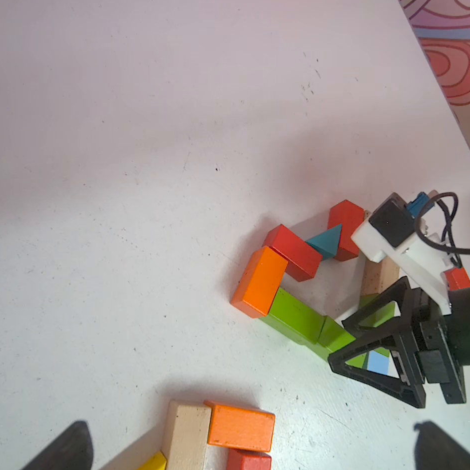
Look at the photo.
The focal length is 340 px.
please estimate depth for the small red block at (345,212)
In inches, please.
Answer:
around 15.6 in
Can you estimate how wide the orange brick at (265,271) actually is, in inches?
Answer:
around 1.4 in
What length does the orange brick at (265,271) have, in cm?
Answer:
around 6.4 cm
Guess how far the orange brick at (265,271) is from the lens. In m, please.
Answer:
around 0.330 m
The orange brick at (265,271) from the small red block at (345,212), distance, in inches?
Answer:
around 5.2 in
